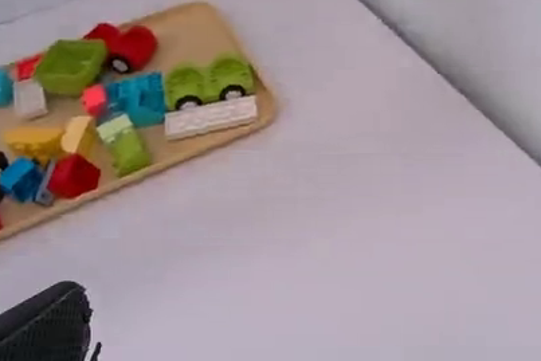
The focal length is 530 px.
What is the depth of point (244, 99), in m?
0.563
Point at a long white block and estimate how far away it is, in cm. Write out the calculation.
Location: (211, 118)
Opposite edges: (165, 127), (257, 107)
Apparent span = √((257 − 165)² + (127 − 107)²) = 94 px
Physical span ≈ 9.6 cm
Distance from the camera = focal length × physical span / apparent span = 530 × 9.6 / 94 = 54.1 cm
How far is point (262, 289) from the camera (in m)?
0.430
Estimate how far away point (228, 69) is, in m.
0.587
